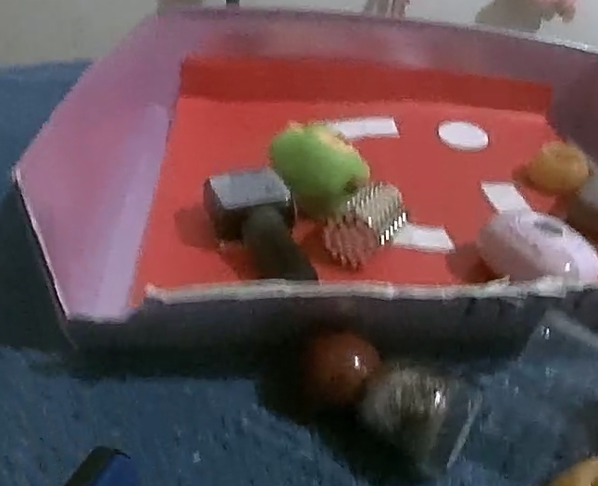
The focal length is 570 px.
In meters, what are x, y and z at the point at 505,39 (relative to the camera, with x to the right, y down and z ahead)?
(0.134, -0.139, 0.348)

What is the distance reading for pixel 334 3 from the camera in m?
1.24

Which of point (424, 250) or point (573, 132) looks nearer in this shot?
point (424, 250)

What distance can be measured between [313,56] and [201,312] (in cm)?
23.6

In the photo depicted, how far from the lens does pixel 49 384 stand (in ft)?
0.56

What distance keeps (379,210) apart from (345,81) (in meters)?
0.16

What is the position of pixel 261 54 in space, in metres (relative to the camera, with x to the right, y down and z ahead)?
(-0.025, -0.118, 0.345)

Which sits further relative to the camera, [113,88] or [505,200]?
[505,200]

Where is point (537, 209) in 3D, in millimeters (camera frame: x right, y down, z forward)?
(125, -19, 284)

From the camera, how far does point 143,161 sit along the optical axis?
29.4 centimetres

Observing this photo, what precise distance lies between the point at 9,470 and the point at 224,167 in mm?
188

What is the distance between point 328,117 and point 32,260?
0.20 meters

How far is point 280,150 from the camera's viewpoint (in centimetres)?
25.0

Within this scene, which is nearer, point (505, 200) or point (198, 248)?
point (198, 248)

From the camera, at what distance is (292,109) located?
1.157 feet

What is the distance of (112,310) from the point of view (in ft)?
0.65

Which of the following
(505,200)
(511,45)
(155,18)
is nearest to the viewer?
(505,200)

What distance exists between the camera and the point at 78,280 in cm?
18.7

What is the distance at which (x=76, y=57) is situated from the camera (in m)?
1.23

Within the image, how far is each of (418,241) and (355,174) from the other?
1.61 inches

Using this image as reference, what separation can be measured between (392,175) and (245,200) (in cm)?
10.5

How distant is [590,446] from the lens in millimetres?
159

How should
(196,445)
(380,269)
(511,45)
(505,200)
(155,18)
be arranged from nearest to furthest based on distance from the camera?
(196,445) → (380,269) → (505,200) → (155,18) → (511,45)
